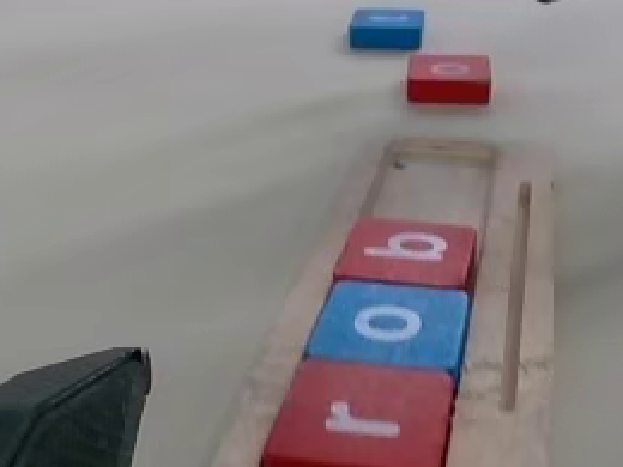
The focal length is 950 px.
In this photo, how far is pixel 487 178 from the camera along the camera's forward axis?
0.269 meters

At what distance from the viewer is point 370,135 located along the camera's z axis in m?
0.311

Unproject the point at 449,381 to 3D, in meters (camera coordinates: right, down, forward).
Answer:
(0.025, 0.027, 0.169)

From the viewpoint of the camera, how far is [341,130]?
1.036 ft

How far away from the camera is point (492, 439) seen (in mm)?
161

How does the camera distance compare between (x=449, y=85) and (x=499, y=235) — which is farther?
(x=449, y=85)

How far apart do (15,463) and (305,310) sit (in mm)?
135

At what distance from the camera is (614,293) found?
218mm

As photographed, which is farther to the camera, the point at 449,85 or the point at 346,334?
the point at 449,85

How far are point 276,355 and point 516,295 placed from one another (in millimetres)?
57

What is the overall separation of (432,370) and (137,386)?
0.269 feet

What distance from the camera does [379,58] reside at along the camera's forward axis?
371mm

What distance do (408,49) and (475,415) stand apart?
236 mm

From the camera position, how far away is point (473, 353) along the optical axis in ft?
0.599

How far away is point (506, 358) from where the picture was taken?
7.17 inches

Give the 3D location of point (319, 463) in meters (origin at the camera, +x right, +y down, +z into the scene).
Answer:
(0.001, 0.038, 0.152)

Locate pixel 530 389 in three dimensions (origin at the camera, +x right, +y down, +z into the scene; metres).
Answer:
(0.041, 0.029, 0.172)

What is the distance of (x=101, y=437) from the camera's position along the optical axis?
8.6cm
